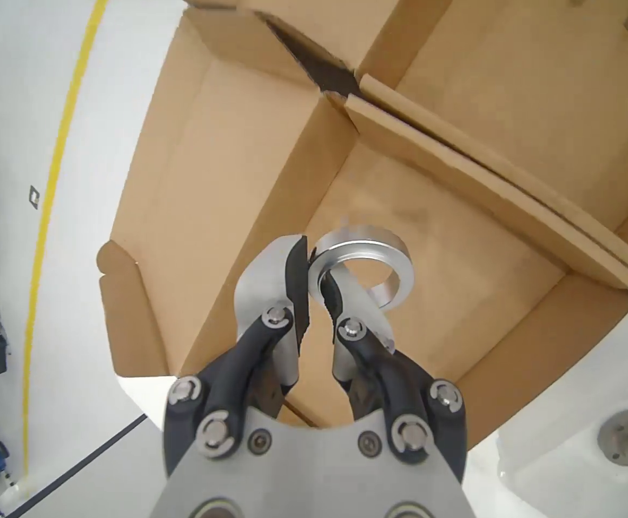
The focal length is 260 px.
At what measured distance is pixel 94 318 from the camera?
64.71 inches

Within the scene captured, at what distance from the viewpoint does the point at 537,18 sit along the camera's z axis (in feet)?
0.546

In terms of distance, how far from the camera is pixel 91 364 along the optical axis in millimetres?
1788

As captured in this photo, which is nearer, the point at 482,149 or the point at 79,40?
the point at 482,149

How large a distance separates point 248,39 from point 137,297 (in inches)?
12.71

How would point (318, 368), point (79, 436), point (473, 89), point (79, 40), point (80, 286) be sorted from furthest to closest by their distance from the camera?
point (79, 436)
point (80, 286)
point (79, 40)
point (318, 368)
point (473, 89)

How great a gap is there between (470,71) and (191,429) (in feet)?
0.891

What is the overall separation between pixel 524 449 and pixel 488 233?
0.149 metres

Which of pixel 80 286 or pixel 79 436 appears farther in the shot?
pixel 79 436

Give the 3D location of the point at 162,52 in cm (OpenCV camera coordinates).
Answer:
(-66.8, -90.9, 107.7)

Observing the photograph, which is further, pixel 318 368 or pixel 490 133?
pixel 318 368

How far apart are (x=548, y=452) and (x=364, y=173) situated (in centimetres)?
22.6

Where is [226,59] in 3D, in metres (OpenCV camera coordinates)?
(-0.090, -0.206, 0.258)

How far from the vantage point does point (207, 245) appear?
9.73 inches

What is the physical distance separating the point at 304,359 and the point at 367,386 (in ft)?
0.728

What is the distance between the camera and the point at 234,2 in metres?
0.257

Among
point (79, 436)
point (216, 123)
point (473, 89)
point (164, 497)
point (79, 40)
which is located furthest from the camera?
point (79, 436)

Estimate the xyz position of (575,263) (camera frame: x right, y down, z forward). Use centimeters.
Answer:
(17.7, 0.3, 16.4)

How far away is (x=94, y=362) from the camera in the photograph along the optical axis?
176.8 cm

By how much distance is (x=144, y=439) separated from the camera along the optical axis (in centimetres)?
59.7

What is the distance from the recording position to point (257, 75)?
215 millimetres

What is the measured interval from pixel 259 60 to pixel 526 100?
0.668ft

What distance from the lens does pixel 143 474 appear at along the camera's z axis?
1.772ft
